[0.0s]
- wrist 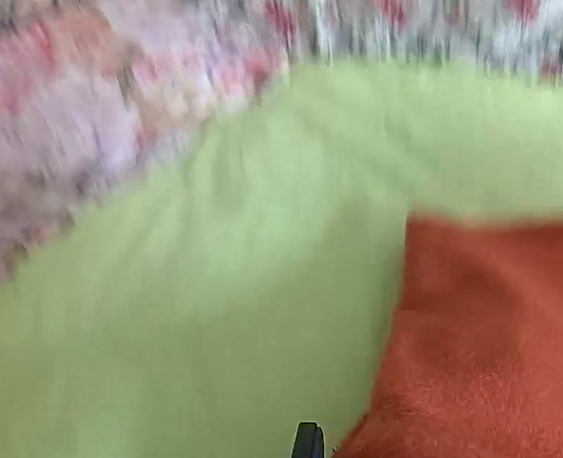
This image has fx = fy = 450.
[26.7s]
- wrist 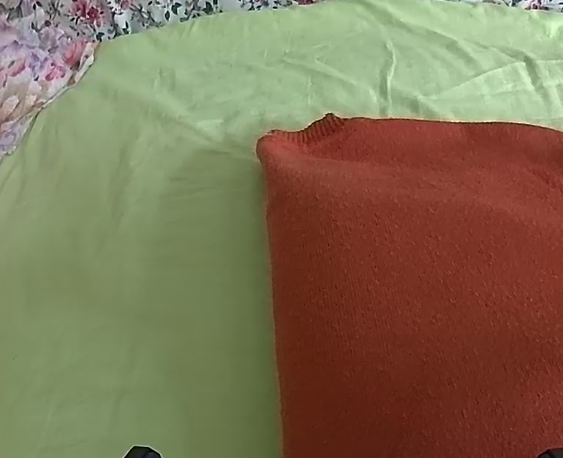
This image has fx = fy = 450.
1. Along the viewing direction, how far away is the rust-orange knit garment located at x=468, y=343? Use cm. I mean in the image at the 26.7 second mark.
The distance from the camera to the rust-orange knit garment located at x=468, y=343 is 16.5 centimetres.
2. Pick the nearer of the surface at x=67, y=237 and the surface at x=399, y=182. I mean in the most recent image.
Measured from the camera, the closer of the surface at x=67, y=237 and the surface at x=399, y=182 is the surface at x=399, y=182.
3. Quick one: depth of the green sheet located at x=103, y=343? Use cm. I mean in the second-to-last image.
The distance between the lens and the green sheet located at x=103, y=343 is 26.1 centimetres.
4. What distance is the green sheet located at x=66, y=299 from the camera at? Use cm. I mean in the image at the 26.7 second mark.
The camera sees the green sheet located at x=66, y=299 at a depth of 28.2 centimetres.
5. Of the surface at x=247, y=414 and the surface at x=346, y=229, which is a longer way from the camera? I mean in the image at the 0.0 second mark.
Checking the surface at x=247, y=414 against the surface at x=346, y=229, the farther from the camera turns out to be the surface at x=346, y=229.
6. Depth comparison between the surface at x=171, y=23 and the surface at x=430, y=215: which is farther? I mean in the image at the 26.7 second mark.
Seen from the camera, of the surface at x=171, y=23 and the surface at x=430, y=215 the further one is the surface at x=171, y=23.
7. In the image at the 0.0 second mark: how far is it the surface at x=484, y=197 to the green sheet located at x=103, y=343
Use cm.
The surface at x=484, y=197 and the green sheet located at x=103, y=343 are 28.1 centimetres apart.
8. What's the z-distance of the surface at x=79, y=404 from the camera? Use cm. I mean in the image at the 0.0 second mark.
From the lens, the surface at x=79, y=404 is about 22.2 centimetres away.
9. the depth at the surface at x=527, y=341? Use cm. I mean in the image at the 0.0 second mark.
The depth at the surface at x=527, y=341 is 15.6 centimetres.
